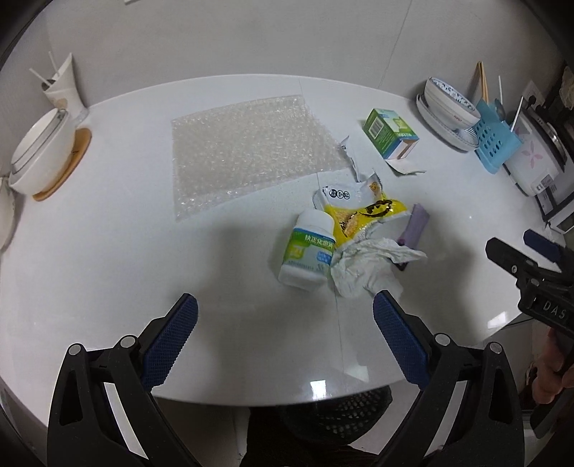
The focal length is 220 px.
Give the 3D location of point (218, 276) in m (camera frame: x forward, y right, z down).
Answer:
(0.205, -0.064, 0.038)

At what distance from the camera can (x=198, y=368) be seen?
0.547 feet

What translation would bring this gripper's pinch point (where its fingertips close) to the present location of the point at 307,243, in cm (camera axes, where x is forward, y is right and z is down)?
(5.3, 1.9, -2.9)

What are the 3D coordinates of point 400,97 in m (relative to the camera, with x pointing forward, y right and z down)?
(0.415, 0.287, -0.346)

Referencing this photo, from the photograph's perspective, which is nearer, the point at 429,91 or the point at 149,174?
the point at 149,174

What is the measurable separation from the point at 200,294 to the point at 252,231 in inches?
3.27

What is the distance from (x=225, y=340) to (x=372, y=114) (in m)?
0.359

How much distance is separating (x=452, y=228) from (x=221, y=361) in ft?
1.133

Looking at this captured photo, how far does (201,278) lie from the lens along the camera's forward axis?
0.203m

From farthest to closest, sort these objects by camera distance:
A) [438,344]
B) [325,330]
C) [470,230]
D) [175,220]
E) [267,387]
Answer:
[470,230] > [175,220] > [325,330] > [267,387] > [438,344]

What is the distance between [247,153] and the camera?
0.273 m

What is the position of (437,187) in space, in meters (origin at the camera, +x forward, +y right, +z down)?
(0.292, 0.248, -0.080)

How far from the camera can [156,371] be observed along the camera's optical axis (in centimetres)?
6.2

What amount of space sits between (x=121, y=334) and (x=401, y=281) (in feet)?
1.017

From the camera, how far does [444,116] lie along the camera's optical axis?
0.329 meters

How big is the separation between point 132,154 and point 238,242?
0.747ft

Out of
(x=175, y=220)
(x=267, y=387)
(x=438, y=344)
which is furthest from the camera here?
(x=175, y=220)

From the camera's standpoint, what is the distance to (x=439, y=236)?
25.2 cm

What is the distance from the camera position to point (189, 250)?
0.696 ft

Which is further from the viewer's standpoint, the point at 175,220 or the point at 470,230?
the point at 470,230

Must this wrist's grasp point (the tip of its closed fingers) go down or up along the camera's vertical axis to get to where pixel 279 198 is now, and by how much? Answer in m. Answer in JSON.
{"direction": "up", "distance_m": 0.077}

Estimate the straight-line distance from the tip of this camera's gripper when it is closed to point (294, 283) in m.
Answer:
0.067

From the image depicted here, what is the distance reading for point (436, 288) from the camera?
221 millimetres

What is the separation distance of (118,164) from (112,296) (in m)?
0.198

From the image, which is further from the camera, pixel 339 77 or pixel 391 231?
pixel 339 77

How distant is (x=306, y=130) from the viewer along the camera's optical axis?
0.303m

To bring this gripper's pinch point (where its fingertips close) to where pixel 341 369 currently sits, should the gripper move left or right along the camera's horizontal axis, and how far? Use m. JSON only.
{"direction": "right", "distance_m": 0.054}
